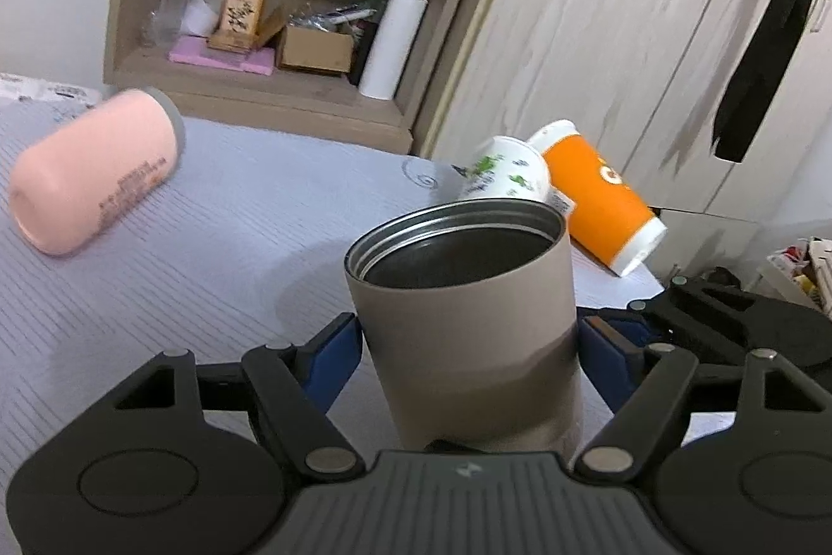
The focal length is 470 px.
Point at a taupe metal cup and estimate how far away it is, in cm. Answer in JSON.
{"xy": [470, 323], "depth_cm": 11.8}
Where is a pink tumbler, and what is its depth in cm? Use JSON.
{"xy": [94, 177], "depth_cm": 18.1}
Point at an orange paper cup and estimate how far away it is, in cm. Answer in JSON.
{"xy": [600, 202], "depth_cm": 38.5}
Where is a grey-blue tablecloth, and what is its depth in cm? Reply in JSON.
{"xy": [208, 228], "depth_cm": 25.3}
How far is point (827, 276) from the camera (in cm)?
54.9
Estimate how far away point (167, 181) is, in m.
0.268
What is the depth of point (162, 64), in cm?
58.4
